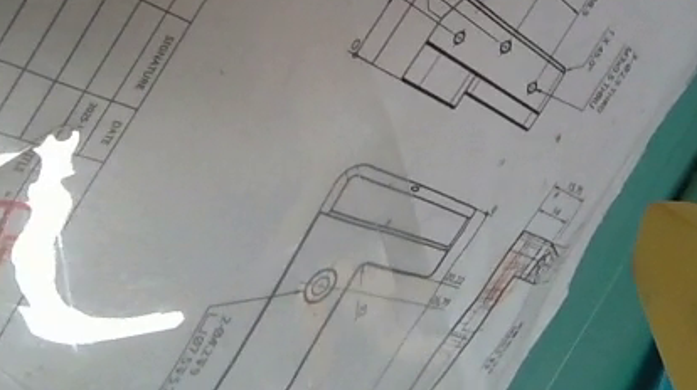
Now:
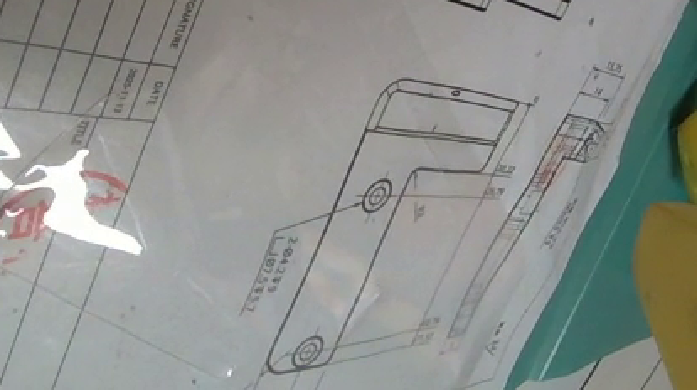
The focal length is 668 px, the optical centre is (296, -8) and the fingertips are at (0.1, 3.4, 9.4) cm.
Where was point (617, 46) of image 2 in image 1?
[580, 167]
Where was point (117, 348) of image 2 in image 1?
out of view
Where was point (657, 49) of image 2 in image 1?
[619, 177]
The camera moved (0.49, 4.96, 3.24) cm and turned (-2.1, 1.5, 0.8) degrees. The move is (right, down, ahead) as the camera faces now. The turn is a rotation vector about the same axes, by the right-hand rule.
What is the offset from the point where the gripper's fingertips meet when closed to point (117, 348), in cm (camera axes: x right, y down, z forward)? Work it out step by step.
In image 1: out of view, so can't triangulate
Depth by eye ≈ 11.6 cm
Right of the camera = (x − centre x) × depth ÷ focal length = (117 − 296) × 11.6 ÷ 668 = -3.1 cm
Down from the camera = (y − centre y) × depth ÷ focal length = (348 − (-8)) × 11.6 ÷ 668 = 6.2 cm
From the fingertips = (right, down, depth) − fingertips = (-3.1, 6.2, 11.6) − (0.1, 3.4, 9.4) = (-3.2, 2.8, 2.2) cm
Is that point where the fingertips would close? no
